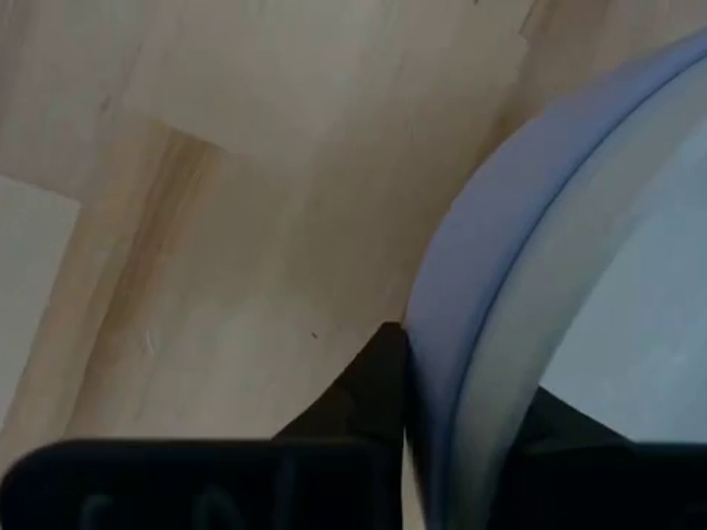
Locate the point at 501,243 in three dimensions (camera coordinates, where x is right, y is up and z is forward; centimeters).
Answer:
(2.4, 0.3, 7.7)

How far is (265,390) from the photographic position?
0.146 meters

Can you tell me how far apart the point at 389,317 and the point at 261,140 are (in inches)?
2.57

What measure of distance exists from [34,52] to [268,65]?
51 millimetres

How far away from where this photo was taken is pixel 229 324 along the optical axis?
137 millimetres

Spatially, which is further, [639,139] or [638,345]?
[638,345]

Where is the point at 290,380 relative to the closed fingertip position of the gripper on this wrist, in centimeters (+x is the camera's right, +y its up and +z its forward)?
(-3.6, -1.5, 3.8)

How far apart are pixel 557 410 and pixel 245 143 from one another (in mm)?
99

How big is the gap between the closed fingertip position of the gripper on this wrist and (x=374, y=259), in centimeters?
4.4

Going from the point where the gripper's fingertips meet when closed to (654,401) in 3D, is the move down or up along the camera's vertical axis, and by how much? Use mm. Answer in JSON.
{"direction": "down", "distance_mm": 19}

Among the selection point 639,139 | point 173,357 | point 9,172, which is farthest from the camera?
point 173,357

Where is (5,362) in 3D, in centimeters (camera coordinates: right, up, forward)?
(-8.8, -2.5, 12.4)

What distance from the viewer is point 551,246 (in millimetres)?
68

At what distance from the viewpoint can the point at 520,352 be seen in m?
0.065

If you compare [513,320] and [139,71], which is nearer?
[513,320]

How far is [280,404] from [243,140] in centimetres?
7.9

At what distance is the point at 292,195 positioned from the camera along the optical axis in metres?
0.133

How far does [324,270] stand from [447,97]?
6.2 centimetres

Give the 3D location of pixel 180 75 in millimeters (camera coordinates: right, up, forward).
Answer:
(-42, 46, 119)

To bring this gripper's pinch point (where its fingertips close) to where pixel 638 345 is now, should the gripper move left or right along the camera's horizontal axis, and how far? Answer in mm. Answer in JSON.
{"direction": "right", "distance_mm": 61}

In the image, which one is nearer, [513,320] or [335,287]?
[513,320]

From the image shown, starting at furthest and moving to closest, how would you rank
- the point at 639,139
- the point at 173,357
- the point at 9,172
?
the point at 173,357 > the point at 9,172 > the point at 639,139

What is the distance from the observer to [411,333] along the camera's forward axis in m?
0.097

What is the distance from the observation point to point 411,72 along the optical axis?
0.134 meters

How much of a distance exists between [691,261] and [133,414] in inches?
6.14

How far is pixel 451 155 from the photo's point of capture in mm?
143

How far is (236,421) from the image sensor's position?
14.6 centimetres
